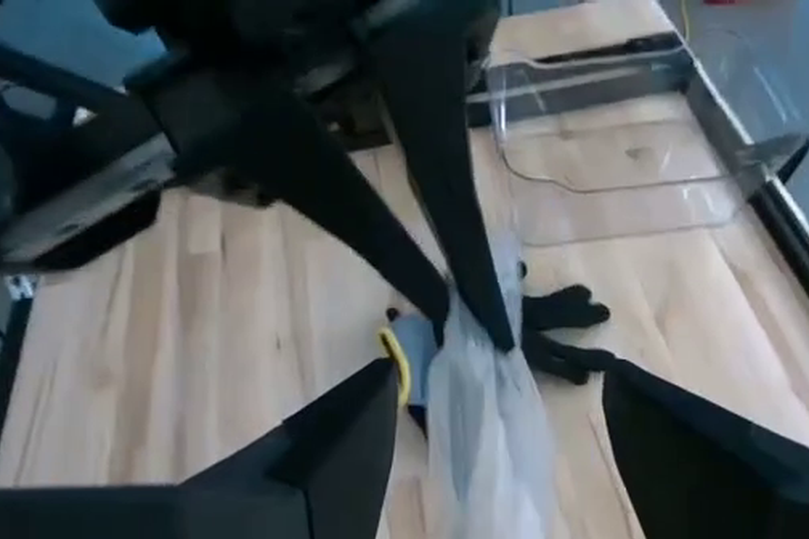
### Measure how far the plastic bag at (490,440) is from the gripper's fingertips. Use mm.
20mm

